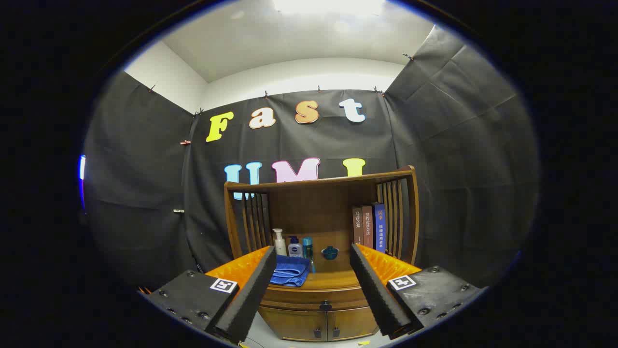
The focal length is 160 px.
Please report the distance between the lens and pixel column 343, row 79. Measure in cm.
about 183.5 centimeters
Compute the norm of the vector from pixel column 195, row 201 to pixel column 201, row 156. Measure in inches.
about 23.3 inches
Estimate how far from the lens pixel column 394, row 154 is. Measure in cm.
about 146.7 centimeters
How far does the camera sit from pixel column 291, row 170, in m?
about 1.449 meters
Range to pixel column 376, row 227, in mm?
about 602 millimeters
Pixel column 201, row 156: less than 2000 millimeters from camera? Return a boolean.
true
